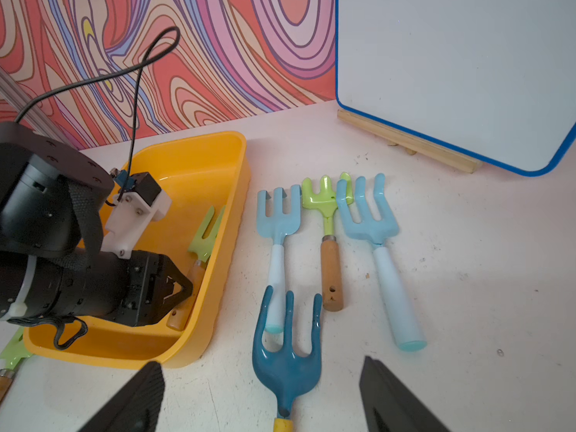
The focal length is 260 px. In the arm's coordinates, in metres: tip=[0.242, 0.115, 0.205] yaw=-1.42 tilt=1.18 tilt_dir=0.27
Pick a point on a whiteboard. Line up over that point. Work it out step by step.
Whiteboard: pixel (491, 74)
Going straight down, the gripper lands at: (323, 429)
Gap right in the image ≈ 0.214 m
Gap up in the image ≈ 0.255 m
Image right, in the arm's axes = (cos(yaw), sin(yaw)) = (cos(-1.42), sin(-1.42)) = (0.150, -0.989)
Image up, in the arm's axes = (-sin(yaw), cos(yaw)) = (0.989, 0.150)
Move = gap right × image right + gap up × image up = 0.214 × (0.150, -0.989) + 0.255 × (0.989, 0.150) = (0.284, -0.173) m
Goal = tip + move = (0.242, 0.115) + (0.284, -0.173) = (0.526, -0.058) m
Distance to move = √(0.284² + (-0.173)²) = 0.333 m
Lined up already (within 0.02 m)? 0.333 ≥ 0.02, so no
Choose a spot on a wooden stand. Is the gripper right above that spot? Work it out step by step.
Wooden stand: pixel (416, 145)
Going straight down, the gripper lands at: (323, 429)
Gap right in the image ≈ 0.167 m
Gap up in the image ≈ 0.287 m
Image right, in the arm's axes = (cos(yaw), sin(yaw)) = (cos(-1.42), sin(-1.42)) = (0.150, -0.989)
Image up, in the arm's axes = (-sin(yaw), cos(yaw)) = (0.989, 0.150)
Move = gap right × image right + gap up × image up = 0.167 × (0.150, -0.989) + 0.287 × (0.989, 0.150) = (0.309, -0.122) m
Goal = tip + move = (0.242, 0.115) + (0.309, -0.122) = (0.551, -0.007) m
Distance to move = √(0.309² + (-0.122)²) = 0.332 m
Lined up (within 0.02 m)? 0.332 ≥ 0.02, so no
